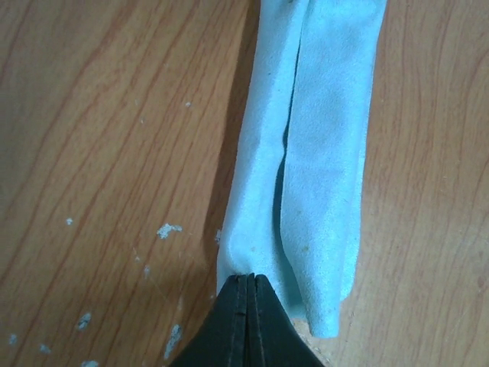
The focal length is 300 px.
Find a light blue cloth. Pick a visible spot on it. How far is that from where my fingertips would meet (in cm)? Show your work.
Where the fingertips would meet: pixel (246, 293), depth ≈ 9.5 cm
Light blue cloth: pixel (291, 227), depth ≈ 9.4 cm
Ahead = object depth - fingertip depth = 9.4 - 9.5 = -0.1 cm
Right of the fingertips ≈ 1.4 cm
Down from the fingertips ≈ -2.1 cm
Total distance = √(ahead² + right² + down²) = √((-0.1)² + 1.4² + (-2.1)²) = 2.5 cm
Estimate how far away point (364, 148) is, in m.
0.105
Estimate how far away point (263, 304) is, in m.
0.072
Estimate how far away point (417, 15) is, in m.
0.128
